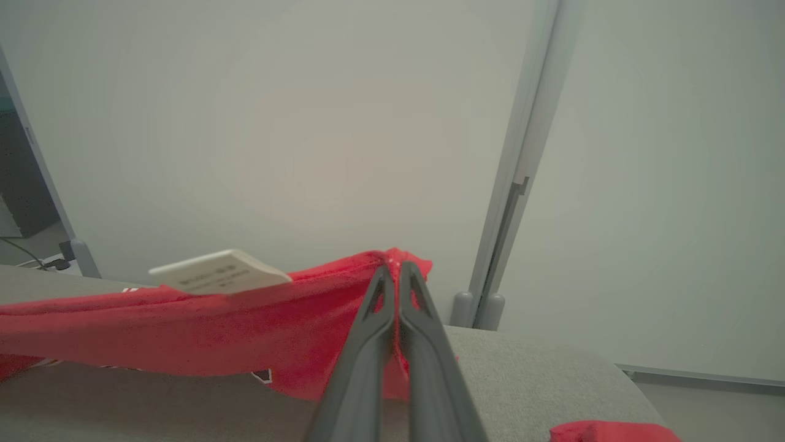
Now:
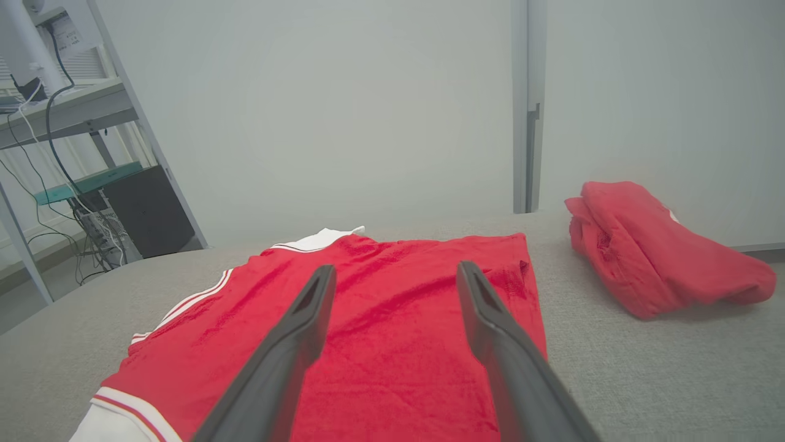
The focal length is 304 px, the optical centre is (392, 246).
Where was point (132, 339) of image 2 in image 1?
out of view
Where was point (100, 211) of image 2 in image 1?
out of view
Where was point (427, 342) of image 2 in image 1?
out of view
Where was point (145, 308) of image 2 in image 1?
out of view
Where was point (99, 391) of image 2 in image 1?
out of view
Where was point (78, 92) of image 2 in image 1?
out of view
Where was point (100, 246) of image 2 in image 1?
out of view
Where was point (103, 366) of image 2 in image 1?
out of view
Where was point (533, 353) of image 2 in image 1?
on the gripper
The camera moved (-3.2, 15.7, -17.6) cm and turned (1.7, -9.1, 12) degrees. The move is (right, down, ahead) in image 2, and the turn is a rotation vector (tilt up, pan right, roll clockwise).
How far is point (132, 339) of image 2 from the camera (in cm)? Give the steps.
Match in image 1: out of view, so can't triangulate
Depth ≈ 35.0 cm
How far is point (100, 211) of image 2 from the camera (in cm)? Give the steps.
Match in image 1: out of view, so can't triangulate
Depth ≈ 131.4 cm
